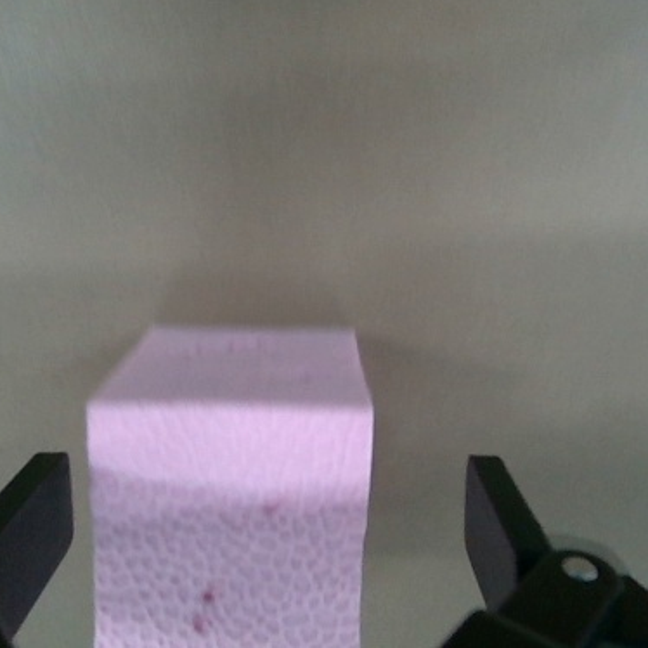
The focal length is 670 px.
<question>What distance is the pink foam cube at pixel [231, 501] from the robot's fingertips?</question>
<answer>3.2 centimeters</answer>
